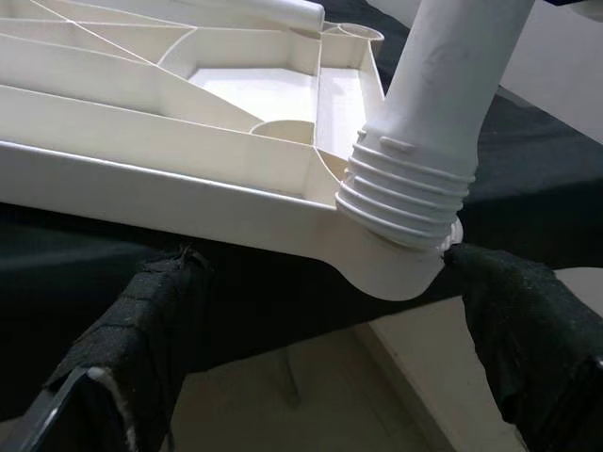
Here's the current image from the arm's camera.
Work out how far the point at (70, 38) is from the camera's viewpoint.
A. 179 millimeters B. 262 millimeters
B. 262 millimeters

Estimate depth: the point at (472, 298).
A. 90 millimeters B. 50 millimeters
A. 90 millimeters

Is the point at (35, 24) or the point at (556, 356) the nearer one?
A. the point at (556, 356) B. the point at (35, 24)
A. the point at (556, 356)

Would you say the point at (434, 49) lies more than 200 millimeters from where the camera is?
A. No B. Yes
A. No

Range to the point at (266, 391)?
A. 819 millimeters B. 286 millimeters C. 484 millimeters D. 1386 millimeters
A. 819 millimeters

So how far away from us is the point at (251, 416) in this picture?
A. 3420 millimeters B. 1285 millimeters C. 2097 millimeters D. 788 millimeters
D. 788 millimeters

